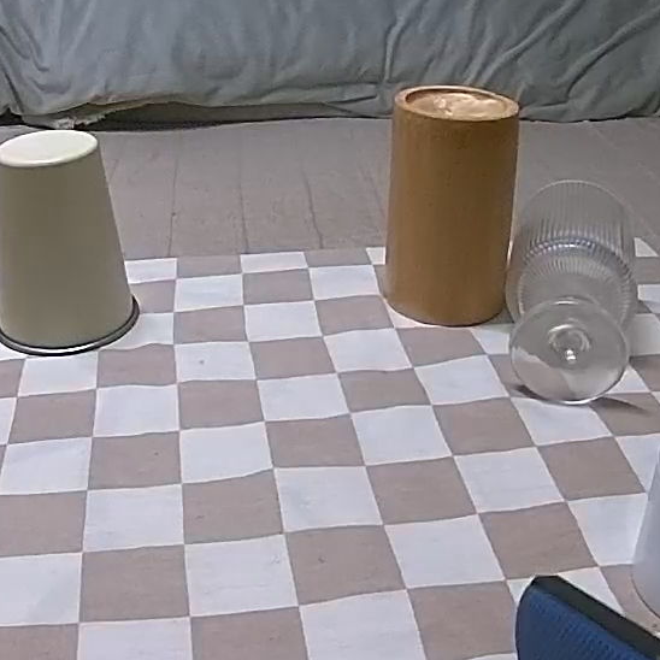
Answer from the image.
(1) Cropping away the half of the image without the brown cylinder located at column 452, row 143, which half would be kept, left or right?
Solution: right
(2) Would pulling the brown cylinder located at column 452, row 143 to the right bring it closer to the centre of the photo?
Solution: no
